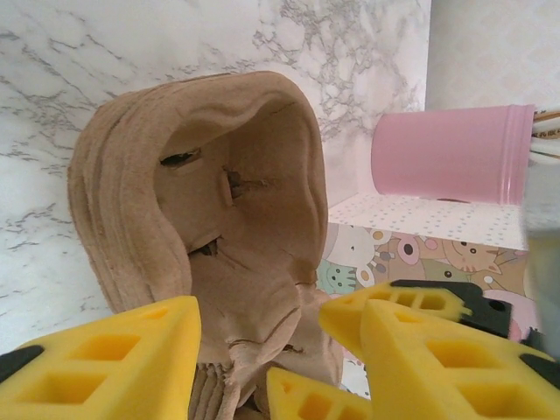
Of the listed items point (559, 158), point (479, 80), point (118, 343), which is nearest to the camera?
point (118, 343)

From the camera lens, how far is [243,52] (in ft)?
0.74

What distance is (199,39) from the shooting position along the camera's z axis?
0.645ft

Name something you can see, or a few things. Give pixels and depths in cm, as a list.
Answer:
- pink cup (451, 154): 36.5 cm
- cartoon-patterned box (411, 255): 25.9 cm

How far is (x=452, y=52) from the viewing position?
60.4 cm

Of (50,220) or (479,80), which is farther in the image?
(479,80)

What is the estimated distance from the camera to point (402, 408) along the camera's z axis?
64 mm

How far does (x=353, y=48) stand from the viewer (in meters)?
0.35

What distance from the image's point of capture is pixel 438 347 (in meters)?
0.07

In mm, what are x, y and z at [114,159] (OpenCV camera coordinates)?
(-48, -14, 99)

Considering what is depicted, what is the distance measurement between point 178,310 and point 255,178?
0.10 m

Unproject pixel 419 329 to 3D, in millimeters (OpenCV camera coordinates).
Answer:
(30, 26, 72)

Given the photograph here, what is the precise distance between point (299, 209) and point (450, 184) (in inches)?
10.76

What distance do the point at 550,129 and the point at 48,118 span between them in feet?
1.28

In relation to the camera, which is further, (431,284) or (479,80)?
(479,80)

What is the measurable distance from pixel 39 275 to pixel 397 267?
0.23 meters

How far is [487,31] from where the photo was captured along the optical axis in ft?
1.87

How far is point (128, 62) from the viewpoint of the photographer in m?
0.17
